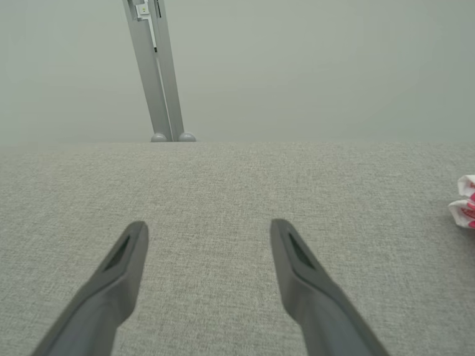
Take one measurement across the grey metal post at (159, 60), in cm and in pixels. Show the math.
Actual span ≈ 7.5 cm
Opposite edges: (137, 65), (172, 58)
Span in the image = sqrt((172 - 137)^2 + (65 - 58)^2) = 36 px
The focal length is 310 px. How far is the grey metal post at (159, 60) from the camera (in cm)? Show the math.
Depth = focal length * actual span / span in the image = 310 * 7.5 / 36 = 64.6 cm
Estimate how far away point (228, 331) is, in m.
0.160
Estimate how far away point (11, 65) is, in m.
0.691
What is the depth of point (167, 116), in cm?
68.9
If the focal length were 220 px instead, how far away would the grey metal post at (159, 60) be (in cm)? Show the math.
Depth = focal length * actual span / span in the image = 220 * 7.5 / 36 = 45.8 cm
